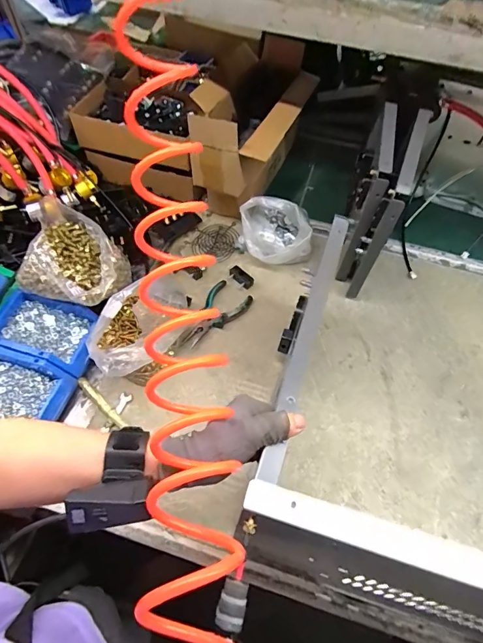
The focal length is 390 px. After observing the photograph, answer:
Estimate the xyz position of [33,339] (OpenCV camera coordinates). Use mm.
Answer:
(-336, 29, 622)

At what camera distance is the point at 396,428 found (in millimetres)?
624

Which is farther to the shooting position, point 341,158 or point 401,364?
point 341,158

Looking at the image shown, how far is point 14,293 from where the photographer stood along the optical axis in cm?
63.7

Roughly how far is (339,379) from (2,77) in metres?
0.838

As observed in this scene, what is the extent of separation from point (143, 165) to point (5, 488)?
0.304m

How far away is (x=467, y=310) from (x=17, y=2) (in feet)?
4.828

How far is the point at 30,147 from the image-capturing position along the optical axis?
0.736m

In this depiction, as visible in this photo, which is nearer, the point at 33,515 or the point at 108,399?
the point at 108,399

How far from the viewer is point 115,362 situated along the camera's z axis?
0.596 metres

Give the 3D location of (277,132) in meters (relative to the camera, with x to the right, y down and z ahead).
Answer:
(0.065, -0.340, 0.692)

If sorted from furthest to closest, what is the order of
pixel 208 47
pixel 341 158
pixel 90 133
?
pixel 208 47
pixel 341 158
pixel 90 133

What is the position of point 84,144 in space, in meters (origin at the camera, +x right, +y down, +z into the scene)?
(-0.335, -0.378, 0.823)

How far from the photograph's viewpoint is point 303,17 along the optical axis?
562 millimetres

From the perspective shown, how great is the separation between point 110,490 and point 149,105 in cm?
81.9

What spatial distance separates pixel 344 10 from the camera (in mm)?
554

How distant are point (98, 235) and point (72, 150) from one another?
0.998 feet

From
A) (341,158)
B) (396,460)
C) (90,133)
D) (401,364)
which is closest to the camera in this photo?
(396,460)

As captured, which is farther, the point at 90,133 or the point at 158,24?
the point at 158,24

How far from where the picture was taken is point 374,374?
67.3 centimetres

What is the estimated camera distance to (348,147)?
3.181 ft

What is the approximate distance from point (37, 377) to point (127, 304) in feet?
0.588

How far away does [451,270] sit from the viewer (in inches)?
31.72
